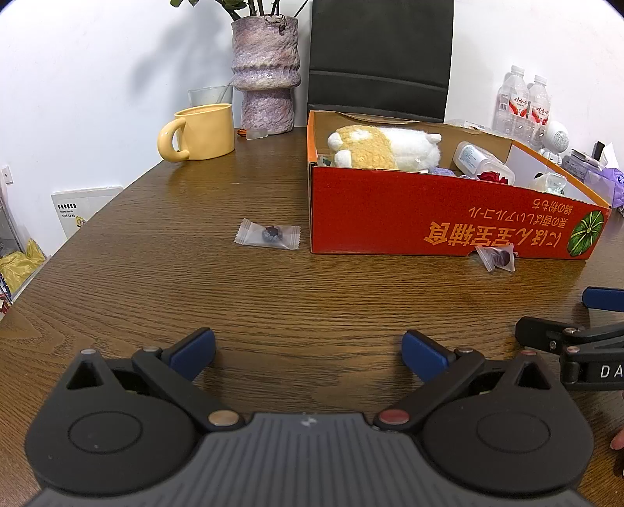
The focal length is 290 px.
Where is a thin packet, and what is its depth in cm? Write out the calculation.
Location: (273, 236)
Opposite edges: (237, 230), (299, 239)
Size in the image = sqrt((299 - 237)^2 + (239 - 230)^2) = 63 px
True size: about 5.1 cm
Distance from the camera = focal length * true size / size in the image = 290 * 5.1 / 63 = 23.5 cm
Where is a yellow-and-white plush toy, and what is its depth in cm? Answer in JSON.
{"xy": [360, 146], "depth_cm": 24.0}
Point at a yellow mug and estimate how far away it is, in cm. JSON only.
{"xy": [204, 129], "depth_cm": 38.2}
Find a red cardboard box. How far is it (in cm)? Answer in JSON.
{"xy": [360, 210], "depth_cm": 19.5}
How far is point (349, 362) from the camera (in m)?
0.149
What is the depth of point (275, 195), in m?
0.306
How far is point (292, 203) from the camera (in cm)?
29.0
